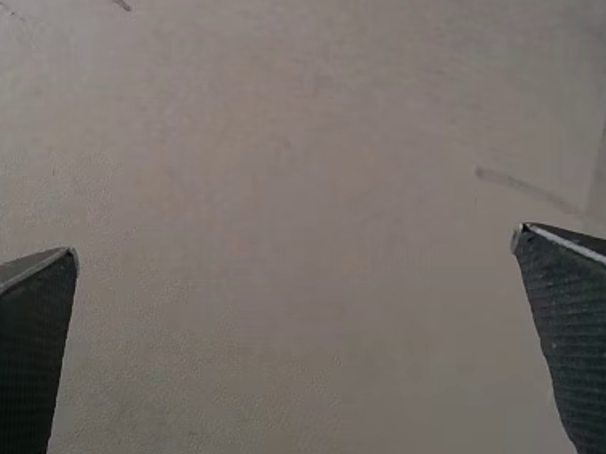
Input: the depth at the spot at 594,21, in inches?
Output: 12.6 in.
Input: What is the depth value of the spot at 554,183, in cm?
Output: 21.5 cm.
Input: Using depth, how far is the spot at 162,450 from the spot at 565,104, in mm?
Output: 210 mm.
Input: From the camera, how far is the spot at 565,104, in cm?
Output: 25.5 cm.
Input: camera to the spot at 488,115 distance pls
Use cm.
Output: 22.9 cm.
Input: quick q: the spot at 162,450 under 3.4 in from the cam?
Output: No.
